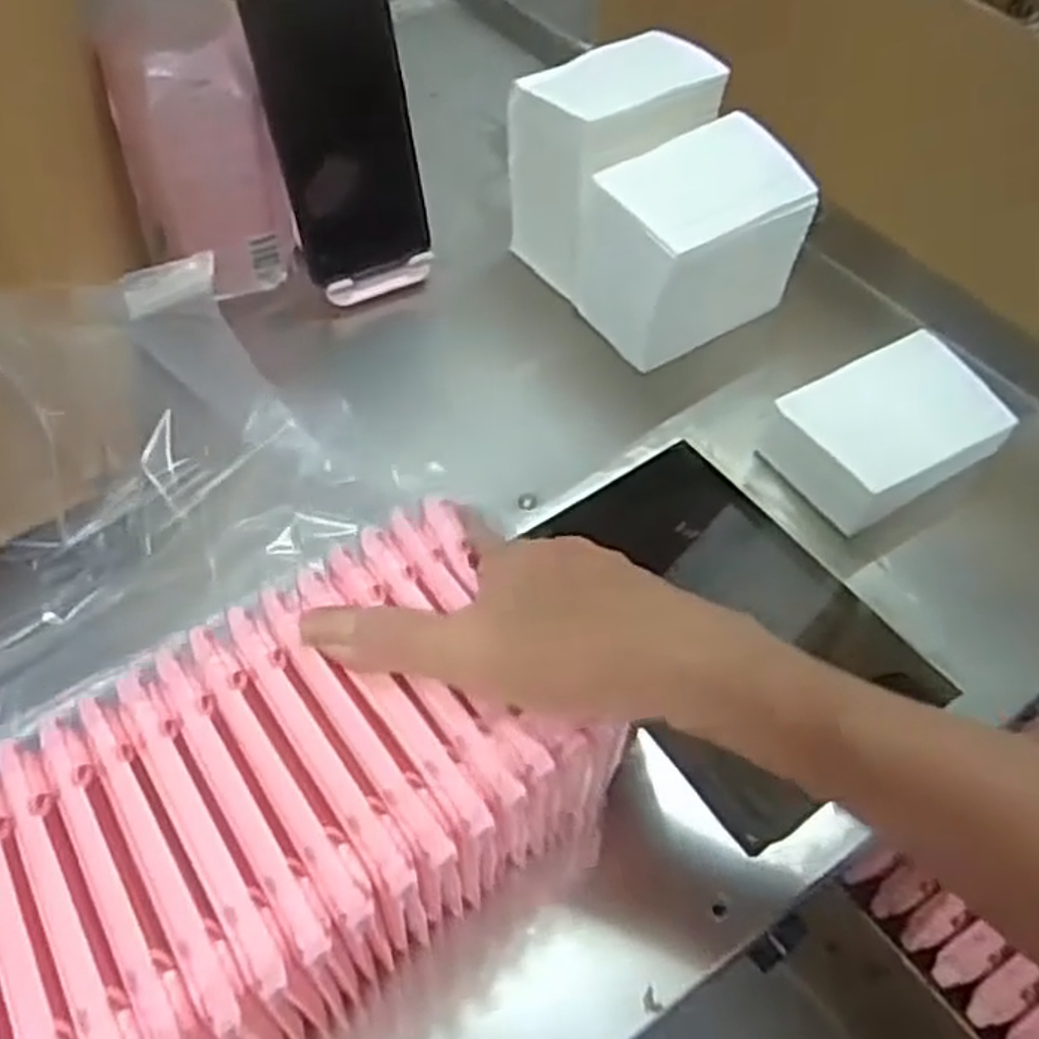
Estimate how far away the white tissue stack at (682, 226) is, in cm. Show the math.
Edge pixels: (575, 304), (814, 181)
Actual size ≈ 14.8 cm
Size in pixels = √((814 - 575)² + (304 - 181)²) = 269 px
Focal length ≈ 950 px
Depth = focal length · actual size / size in pixels = 950 · 14.8 / 269 = 52.3 cm
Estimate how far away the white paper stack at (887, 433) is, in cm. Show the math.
Edge pixels: (785, 482), (974, 371)
Actual size ≈ 10.9 cm
Size in pixels = √((974 - 785)² + (482 - 371)²) = 219 px
Depth = focal length · actual size / size in pixels = 950 · 10.9 / 219 = 47.3 cm
